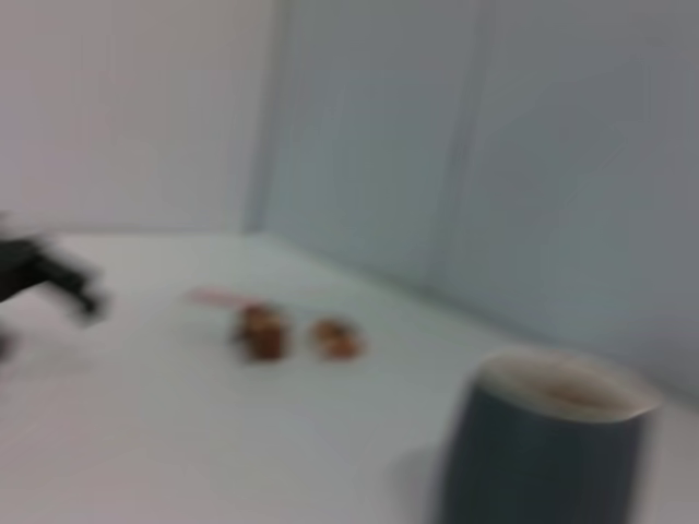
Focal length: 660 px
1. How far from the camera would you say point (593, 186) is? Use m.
0.643m.
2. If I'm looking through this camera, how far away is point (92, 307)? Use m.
0.452m.
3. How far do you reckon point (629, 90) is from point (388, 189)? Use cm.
32.0cm.
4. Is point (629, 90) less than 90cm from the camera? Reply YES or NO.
YES.
